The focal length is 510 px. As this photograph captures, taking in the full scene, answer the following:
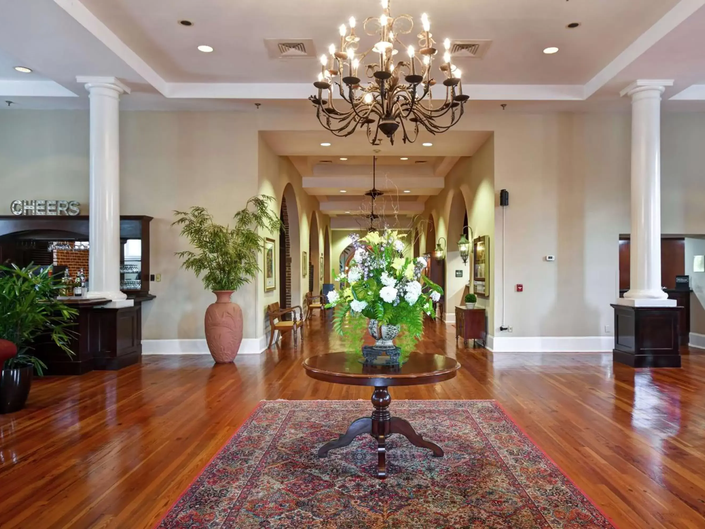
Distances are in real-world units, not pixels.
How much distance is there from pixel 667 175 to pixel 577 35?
3513mm

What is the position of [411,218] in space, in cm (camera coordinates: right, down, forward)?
(219, -172, 1894)

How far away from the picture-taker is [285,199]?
11.2m

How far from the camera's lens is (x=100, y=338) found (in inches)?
257

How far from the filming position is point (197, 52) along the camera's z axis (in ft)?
20.3

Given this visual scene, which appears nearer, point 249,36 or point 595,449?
point 595,449

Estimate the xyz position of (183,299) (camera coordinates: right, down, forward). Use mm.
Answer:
(-2564, 531, 7761)

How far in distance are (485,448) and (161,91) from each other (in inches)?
245

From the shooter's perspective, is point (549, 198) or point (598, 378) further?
point (549, 198)

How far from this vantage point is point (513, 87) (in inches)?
283

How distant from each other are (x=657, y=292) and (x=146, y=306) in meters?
7.24

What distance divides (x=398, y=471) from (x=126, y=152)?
6.71m

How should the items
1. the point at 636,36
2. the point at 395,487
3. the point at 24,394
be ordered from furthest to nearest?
the point at 636,36 > the point at 24,394 > the point at 395,487

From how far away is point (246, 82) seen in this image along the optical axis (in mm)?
7151

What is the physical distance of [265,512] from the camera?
8.53ft

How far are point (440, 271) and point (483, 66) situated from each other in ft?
26.8

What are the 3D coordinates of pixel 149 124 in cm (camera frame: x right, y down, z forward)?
(-312, -214, 786)

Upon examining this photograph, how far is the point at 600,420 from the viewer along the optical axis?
417cm

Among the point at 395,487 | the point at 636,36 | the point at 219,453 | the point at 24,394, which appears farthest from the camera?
the point at 636,36

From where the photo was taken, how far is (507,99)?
7203mm

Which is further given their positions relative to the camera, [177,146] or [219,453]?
[177,146]

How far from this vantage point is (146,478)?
9.93 feet

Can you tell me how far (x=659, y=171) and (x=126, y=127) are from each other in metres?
7.68
